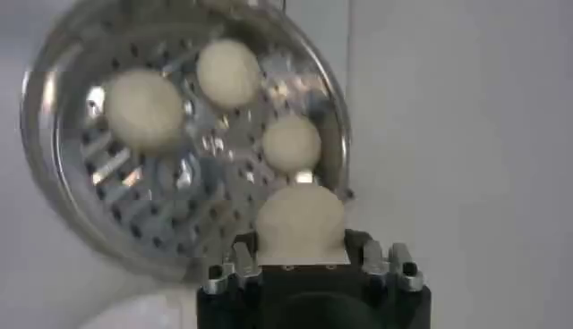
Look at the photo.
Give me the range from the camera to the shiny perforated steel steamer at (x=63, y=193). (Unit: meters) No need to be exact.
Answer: I'd estimate 0.25 meters.
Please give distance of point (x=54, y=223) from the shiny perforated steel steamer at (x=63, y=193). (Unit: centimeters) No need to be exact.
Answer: approx 17 centimeters
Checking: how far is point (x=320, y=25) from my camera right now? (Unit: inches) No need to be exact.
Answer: The camera is 25 inches from point (x=320, y=25).
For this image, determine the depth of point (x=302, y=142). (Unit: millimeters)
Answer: Roughly 334 millimeters.
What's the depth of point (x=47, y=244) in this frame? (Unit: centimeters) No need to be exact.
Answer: Depth: 37 centimeters.
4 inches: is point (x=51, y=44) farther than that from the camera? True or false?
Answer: True.
